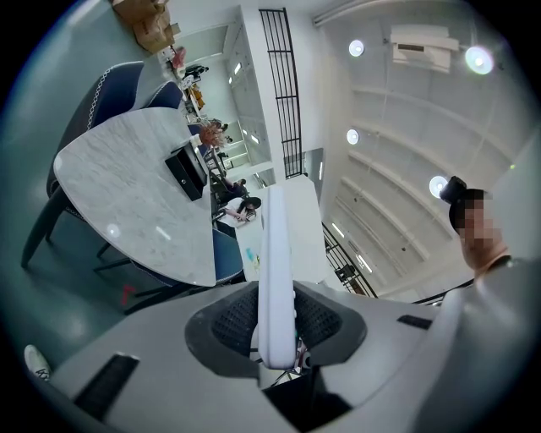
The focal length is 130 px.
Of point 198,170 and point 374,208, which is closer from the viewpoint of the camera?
point 198,170

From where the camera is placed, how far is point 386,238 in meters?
4.11

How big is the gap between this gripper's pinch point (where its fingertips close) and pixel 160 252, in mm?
331

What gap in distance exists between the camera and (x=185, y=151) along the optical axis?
0.50 metres

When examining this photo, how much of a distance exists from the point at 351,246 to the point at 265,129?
6.50 metres

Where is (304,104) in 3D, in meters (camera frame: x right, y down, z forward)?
(1.048, -3.662, 3.240)

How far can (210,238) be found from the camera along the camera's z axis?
63.8 cm

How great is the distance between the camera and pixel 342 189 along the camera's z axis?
5741 millimetres

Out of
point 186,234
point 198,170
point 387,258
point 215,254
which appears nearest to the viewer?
point 186,234

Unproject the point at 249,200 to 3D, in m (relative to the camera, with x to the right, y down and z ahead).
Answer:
(-0.350, -0.274, 1.980)

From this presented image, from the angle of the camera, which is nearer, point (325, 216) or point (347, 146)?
point (347, 146)

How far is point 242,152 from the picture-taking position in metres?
5.50

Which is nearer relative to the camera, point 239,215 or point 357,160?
point 239,215

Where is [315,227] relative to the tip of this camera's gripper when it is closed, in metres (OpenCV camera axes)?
(1.146, 0.180, 3.165)

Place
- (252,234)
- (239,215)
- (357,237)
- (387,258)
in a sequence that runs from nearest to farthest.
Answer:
1. (239,215)
2. (252,234)
3. (387,258)
4. (357,237)

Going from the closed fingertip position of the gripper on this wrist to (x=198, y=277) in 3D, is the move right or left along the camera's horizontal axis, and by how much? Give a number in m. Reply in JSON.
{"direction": "left", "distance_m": 0.264}

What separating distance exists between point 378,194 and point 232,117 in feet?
21.24

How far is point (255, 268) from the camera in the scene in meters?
1.58

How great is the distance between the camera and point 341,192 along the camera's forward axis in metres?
5.89

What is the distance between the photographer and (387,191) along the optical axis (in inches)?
145.11

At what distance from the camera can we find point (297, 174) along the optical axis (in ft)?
17.09

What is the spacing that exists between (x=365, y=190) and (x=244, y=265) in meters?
5.63

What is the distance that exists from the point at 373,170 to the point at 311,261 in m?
4.23

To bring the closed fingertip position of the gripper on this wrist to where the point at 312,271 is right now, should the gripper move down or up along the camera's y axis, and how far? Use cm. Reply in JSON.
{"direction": "down", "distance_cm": 115.4}

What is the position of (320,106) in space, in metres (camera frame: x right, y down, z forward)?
(1.649, -3.776, 3.366)

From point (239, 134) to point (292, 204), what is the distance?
12.923 feet

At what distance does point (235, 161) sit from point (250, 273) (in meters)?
5.59
